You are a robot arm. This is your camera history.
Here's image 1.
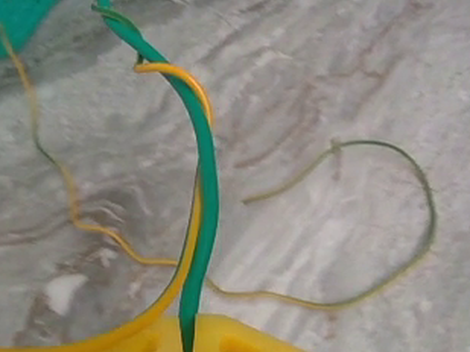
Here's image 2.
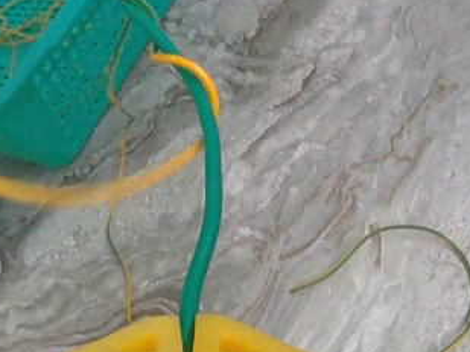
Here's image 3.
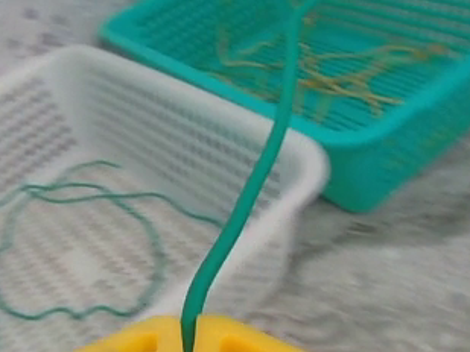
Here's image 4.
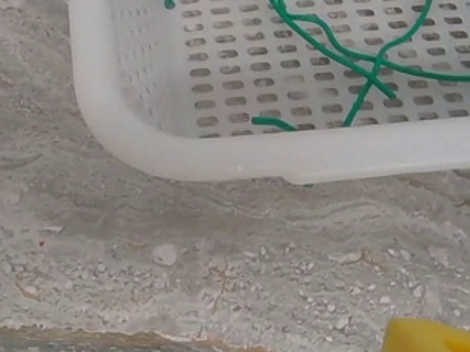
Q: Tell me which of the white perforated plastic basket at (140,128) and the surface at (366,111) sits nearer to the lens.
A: The white perforated plastic basket at (140,128)
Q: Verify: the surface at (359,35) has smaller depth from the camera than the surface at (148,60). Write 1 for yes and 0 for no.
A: 0
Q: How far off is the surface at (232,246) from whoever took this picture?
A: 27.8 cm
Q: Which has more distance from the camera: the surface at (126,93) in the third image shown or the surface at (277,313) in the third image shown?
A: The surface at (126,93) in the third image shown
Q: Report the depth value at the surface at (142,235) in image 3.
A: 48.4 cm
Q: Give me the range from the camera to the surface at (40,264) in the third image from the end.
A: 37.5 cm
